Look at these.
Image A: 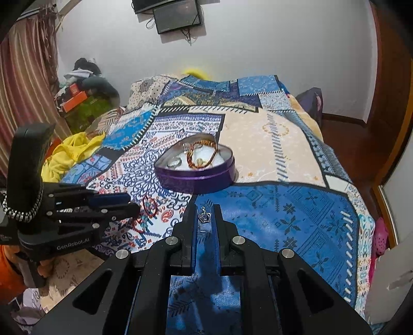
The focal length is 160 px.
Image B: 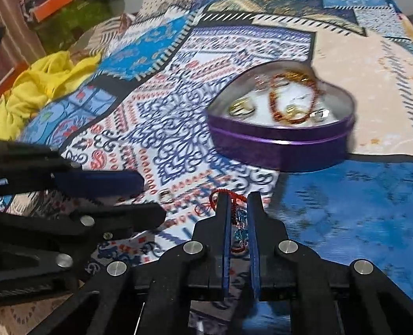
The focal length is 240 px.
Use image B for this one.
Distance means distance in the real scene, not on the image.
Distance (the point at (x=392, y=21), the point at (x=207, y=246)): 65.5 centimeters
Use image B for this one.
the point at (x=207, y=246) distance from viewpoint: 8.4 centimeters
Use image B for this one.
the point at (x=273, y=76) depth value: 18.8 centimeters
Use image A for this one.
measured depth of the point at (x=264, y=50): 100.4 centimeters
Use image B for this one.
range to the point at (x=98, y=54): 65.0 centimeters
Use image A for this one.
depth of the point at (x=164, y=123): 34.9 centimeters
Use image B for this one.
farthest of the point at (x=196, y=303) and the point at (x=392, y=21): the point at (x=392, y=21)
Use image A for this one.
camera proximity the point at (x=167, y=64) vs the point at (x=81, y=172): the point at (x=81, y=172)
